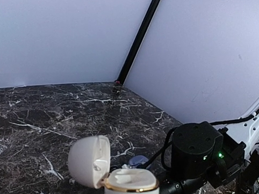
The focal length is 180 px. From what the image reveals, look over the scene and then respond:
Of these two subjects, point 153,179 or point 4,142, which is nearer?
point 153,179

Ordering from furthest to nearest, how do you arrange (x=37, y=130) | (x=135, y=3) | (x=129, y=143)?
(x=135, y=3), (x=129, y=143), (x=37, y=130)

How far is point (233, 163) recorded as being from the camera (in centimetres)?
25.3

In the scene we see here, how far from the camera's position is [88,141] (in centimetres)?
7.8

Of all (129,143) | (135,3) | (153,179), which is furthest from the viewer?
(135,3)

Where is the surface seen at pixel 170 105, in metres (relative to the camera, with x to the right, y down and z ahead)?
(0.203, 0.041, 0.908)

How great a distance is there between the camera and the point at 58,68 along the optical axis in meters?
0.663

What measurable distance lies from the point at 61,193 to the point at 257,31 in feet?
2.963

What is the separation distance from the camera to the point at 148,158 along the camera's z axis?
0.463 m

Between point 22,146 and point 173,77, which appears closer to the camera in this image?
point 22,146

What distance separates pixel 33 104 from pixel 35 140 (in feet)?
0.492

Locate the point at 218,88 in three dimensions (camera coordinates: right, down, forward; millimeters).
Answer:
(406, -42, 772)

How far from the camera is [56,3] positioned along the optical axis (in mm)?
513

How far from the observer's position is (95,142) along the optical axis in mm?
78

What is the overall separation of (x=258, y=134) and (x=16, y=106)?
0.554 metres

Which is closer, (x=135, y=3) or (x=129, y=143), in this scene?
(x=129, y=143)

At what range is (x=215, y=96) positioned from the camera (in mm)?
783

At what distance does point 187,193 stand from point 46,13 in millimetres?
599

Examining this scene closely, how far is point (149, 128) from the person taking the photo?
0.626 meters

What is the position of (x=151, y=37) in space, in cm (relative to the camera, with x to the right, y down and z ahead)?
(11.5, -31.3, 93.7)

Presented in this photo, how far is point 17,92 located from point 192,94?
2.395 feet

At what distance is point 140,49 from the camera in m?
0.977

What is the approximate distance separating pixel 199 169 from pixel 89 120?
0.367m
